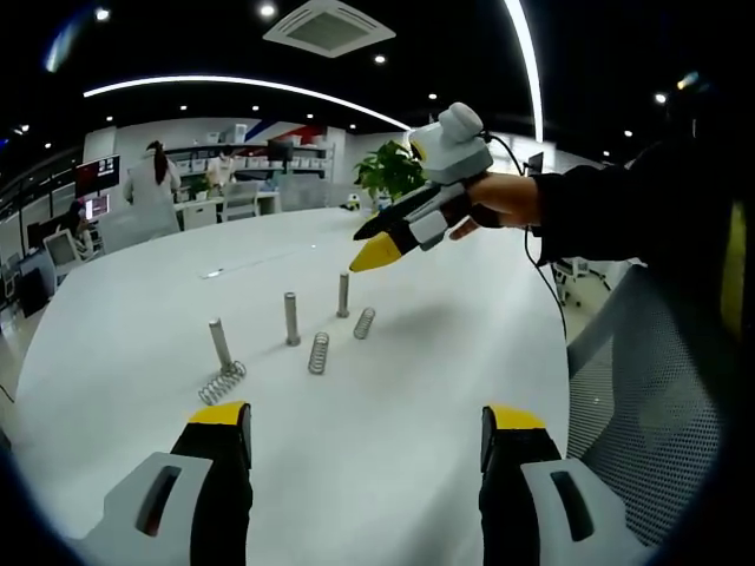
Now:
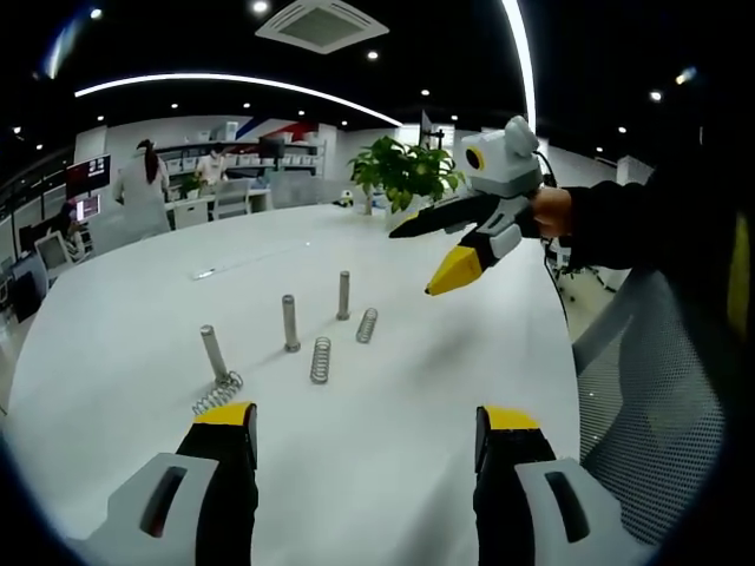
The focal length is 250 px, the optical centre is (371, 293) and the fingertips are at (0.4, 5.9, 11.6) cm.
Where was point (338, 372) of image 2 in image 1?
[336, 366]
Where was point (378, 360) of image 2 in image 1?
[374, 356]
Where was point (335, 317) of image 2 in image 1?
[335, 315]
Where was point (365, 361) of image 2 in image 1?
[362, 356]
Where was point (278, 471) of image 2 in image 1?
[278, 463]
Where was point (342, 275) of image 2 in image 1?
[342, 275]
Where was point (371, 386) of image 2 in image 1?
[364, 378]
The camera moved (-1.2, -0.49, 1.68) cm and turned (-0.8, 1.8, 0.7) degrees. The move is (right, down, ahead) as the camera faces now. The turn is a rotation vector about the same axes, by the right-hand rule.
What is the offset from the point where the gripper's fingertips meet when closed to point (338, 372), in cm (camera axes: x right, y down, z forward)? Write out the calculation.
Same point in image 1: (336, 366)
Lens distortion: small
Without the rotation = (336, 366) rotated by (0.8, -1.8, -0.7) degrees = (329, 363)
Parallax in x = 329 - 338 = -9 px, too small to triangulate
Depth: about 21.7 cm
Right of the camera: about -2.9 cm
Down from the camera: about 7.2 cm
From the fingertips = (right, down, depth) - fingertips = (-2.9, 7.2, 21.7) - (0.4, 5.9, 11.6) = (-3.3, 1.3, 10.1) cm
Between the fingers? no
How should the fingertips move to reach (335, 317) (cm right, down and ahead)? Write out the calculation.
Same point in image 1: (335, 315)
Lens distortion: small
Without the rotation = (335, 315) rotated by (0.8, -1.8, -0.7) degrees = (327, 312)
Parallax in x = 327 - 335 = -8 px, too small to triangulate
Depth: about 30.1 cm
Right of the camera = (x - centre x) * depth / focal length = (335 - 371) * 30.1 / 250 = -4.3 cm
Down from the camera = (y - centre y) * depth / focal length = (317 - 293) * 30.1 / 250 = 2.9 cm
From the fingertips = (right, down, depth) - fingertips = (-4.3, 2.9, 30.1) - (0.4, 5.9, 11.6) = (-4.7, -3.0, 18.5) cm
Between the fingers? no
